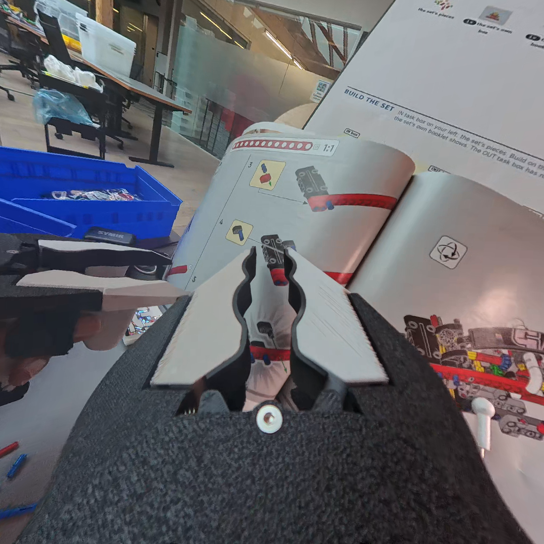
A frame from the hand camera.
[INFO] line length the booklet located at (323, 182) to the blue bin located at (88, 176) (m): 0.63
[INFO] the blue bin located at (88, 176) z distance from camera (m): 0.55
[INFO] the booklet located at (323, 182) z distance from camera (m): 0.17
